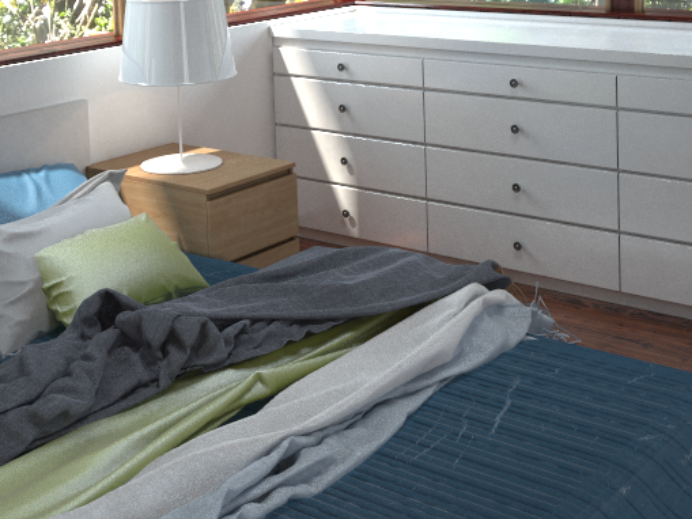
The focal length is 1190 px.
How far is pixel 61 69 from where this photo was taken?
4031 millimetres

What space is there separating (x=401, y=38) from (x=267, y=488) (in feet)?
7.91

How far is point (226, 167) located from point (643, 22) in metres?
1.68

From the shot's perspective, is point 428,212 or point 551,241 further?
point 428,212

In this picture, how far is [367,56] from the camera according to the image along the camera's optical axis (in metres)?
4.55

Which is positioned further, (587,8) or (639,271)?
(587,8)

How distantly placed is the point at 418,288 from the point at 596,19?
1.86 metres

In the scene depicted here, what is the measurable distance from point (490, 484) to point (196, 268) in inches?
60.3

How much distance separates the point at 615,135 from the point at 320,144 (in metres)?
1.29

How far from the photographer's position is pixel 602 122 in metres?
4.02

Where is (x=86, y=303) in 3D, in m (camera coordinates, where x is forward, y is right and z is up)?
(2.90, -0.61, -0.10)

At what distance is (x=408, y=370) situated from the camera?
279cm

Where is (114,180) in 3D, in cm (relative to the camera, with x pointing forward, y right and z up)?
(387, -74, 25)

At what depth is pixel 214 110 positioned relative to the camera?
466 centimetres

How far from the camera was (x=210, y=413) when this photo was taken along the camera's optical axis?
8.64ft

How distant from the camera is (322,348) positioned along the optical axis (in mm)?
2975

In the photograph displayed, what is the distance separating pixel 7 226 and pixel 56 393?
897mm

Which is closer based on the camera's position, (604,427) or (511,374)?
(604,427)

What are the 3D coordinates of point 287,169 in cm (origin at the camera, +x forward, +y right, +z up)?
(410, -20, 30)

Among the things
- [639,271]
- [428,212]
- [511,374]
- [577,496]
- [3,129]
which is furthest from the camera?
[428,212]

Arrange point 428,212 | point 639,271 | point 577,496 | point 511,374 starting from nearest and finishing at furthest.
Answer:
point 577,496, point 511,374, point 639,271, point 428,212

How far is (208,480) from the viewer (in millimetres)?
2412

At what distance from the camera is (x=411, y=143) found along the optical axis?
4.56 m
